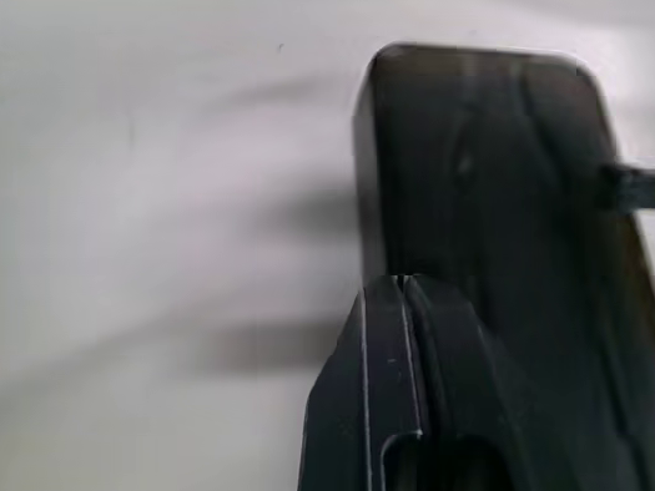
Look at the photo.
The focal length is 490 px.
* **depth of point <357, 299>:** 3 inches.
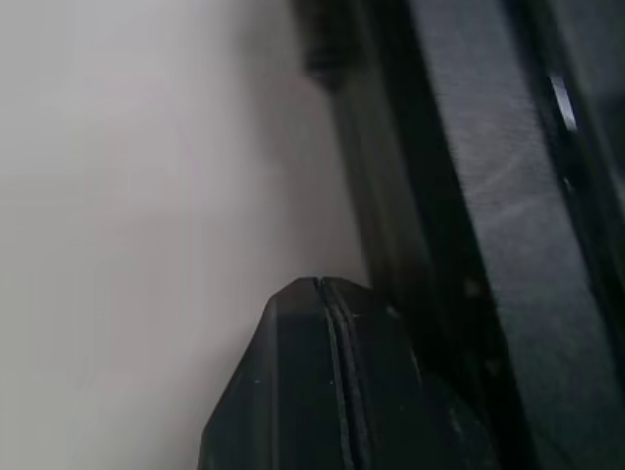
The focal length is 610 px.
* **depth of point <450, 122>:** 3 inches.
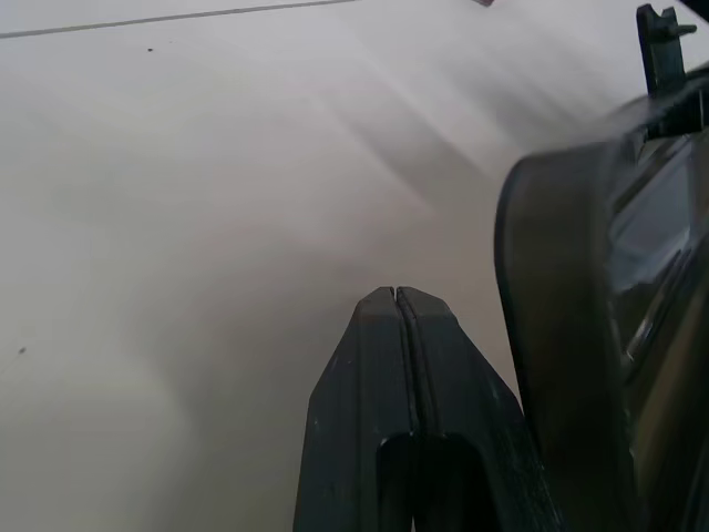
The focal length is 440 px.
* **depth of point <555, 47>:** 11 inches.
